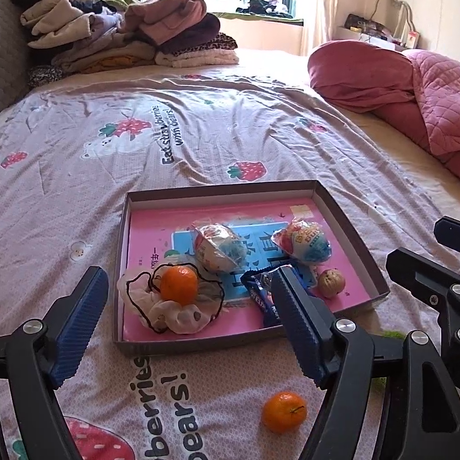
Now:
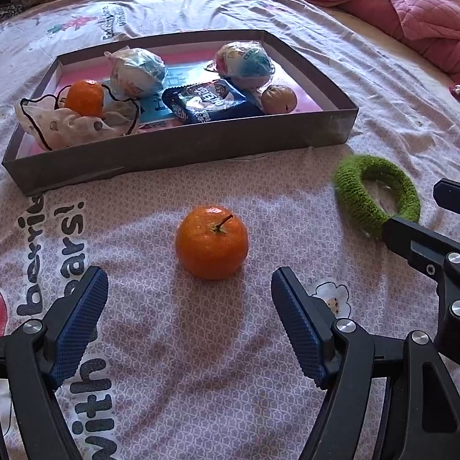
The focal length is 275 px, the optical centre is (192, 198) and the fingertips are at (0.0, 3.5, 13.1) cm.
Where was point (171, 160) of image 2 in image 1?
[251, 341]
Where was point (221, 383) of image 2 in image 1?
out of view
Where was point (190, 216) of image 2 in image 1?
[274, 400]
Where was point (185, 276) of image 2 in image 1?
[265, 430]
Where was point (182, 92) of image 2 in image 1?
[260, 282]
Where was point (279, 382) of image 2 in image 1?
out of view
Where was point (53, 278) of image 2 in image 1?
[173, 434]
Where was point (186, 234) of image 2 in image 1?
[271, 413]
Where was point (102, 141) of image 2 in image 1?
[205, 337]
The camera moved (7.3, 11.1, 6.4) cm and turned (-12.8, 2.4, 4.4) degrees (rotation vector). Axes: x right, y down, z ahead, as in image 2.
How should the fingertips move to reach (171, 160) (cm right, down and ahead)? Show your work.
Same point in image 1: (251, 341)
Lens distortion: too large to triangulate
Depth ≈ 20.3 cm
Right of the camera = (x − centre x) × depth ÷ focal length = (171 − 192) × 20.3 ÷ 275 = -1.6 cm
Down from the camera = (y − centre y) × depth ÷ focal length = (160 − 198) × 20.3 ÷ 275 = -2.8 cm
Offset = (right, down, depth) − fingertips = (-1.6, -2.8, 20.3) − (0.0, 3.5, 13.1) = (-1.6, -6.3, 7.2) cm
Between the fingers? no
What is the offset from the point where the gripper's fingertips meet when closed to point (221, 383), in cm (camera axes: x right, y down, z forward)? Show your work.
Same point in image 1: out of view, so can't triangulate
Depth ≈ 11.4 cm
Right of the camera ≈ 1.5 cm
Down from the camera ≈ 9.2 cm
Offset = (right, down, depth) − fingertips = (1.5, 9.2, 11.4) − (0.0, 3.5, 13.1) = (1.5, 5.7, -1.7) cm
Between the fingers? no
